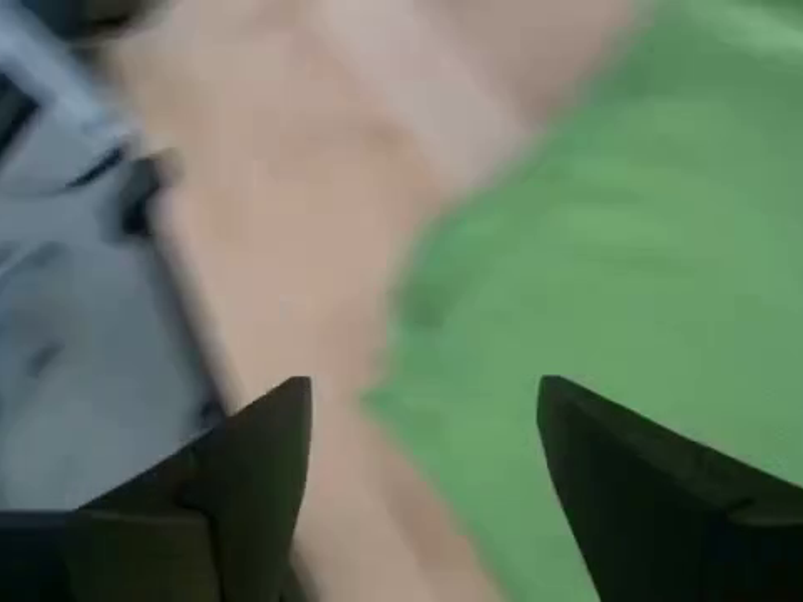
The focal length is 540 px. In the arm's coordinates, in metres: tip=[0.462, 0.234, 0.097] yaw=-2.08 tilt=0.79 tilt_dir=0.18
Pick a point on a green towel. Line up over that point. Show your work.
Green towel: pixel (681, 265)
Spot straight below the gripper: (571, 410)
Offset right in the image: about 0.040 m
Offset up in the image: about 0.049 m
Image right, in the arm's axes = (cos(yaw), sin(yaw)) = (cos(-2.08), sin(-2.08)) = (-0.487, -0.873)
Image up, in the arm's axes = (-sin(yaw), cos(yaw)) = (0.873, -0.487)
Move = offset right * image right + offset up * image up = 0.040 * (-0.487, -0.873) + 0.049 * (0.873, -0.487) = (0.023, -0.059) m
New position = tip + move = (0.462, 0.234) + (0.023, -0.059) = (0.485, 0.175) m
Length of the move = sqrt(0.023^2 + (-0.059)^2) = 0.063 m
Lined up before moving (within 0.02 m)? 0.063 >= 0.02, so no
